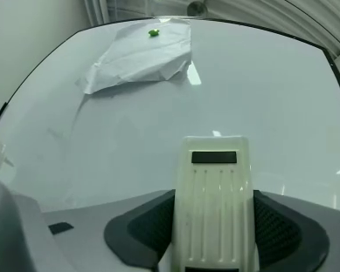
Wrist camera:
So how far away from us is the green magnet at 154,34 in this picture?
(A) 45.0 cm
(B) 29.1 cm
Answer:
(B)
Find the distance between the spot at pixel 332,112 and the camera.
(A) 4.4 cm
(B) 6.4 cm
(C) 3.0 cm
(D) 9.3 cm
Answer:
(D)
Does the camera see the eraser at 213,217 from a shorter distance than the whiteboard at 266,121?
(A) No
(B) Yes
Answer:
(B)
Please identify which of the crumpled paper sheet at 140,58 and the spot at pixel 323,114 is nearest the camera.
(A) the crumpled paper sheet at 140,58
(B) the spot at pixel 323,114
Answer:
(B)
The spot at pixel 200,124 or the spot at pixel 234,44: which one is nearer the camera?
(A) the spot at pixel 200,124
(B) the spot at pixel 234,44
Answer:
(A)
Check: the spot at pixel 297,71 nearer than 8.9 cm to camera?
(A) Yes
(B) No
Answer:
(B)
